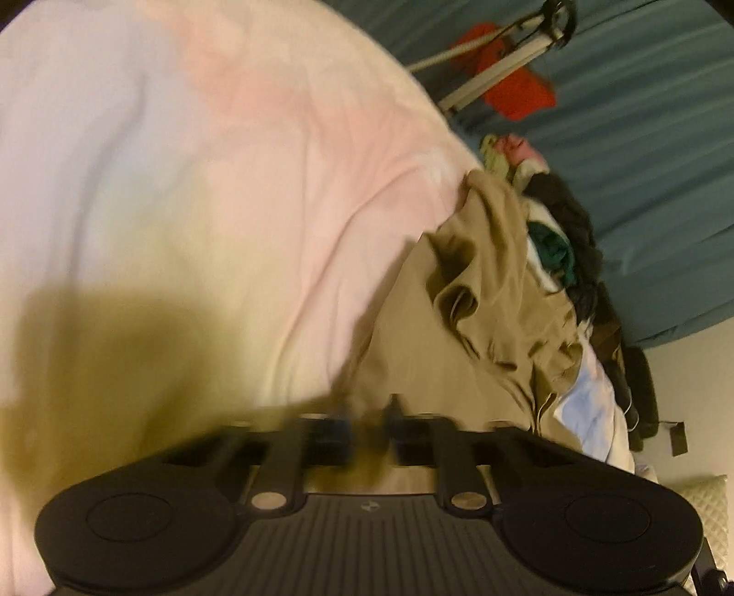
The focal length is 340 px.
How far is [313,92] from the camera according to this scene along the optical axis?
23.9 cm

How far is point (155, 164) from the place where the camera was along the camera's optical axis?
0.131 metres

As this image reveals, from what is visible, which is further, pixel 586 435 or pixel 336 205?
pixel 586 435

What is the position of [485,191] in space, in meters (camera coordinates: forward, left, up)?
(0.328, -0.118, 0.128)

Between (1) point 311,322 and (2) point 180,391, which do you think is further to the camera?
(1) point 311,322

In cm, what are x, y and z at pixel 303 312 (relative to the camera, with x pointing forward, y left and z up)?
(17.4, 3.5, 0.1)

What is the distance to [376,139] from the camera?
0.279 m

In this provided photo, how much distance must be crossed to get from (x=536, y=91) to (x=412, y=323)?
1.066 meters

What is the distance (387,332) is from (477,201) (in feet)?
0.677

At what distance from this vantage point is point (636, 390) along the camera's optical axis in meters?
1.382

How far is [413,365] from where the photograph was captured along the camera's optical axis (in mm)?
185

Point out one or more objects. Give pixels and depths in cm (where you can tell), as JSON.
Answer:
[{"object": "tan garment", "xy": [486, 292]}, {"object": "pastel bedsheet", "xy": [184, 160], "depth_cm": 14.4}]

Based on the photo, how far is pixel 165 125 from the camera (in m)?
0.138

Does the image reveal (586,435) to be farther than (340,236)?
Yes

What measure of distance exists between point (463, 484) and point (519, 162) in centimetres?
128.7

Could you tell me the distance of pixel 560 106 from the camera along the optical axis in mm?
1078

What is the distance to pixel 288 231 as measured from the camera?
183 mm

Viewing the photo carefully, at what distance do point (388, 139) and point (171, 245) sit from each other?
235 mm
